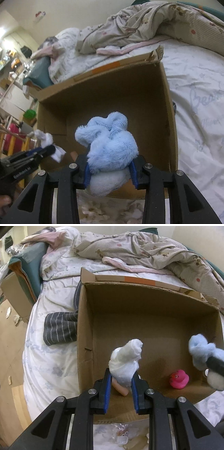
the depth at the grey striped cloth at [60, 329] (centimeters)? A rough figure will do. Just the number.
24
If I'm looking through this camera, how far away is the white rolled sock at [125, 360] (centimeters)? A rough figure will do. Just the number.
10
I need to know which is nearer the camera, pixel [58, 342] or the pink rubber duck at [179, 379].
pink rubber duck at [179, 379]
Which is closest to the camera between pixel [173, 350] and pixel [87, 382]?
pixel [87, 382]
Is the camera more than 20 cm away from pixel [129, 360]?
No.
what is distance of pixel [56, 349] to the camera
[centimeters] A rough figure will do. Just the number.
24
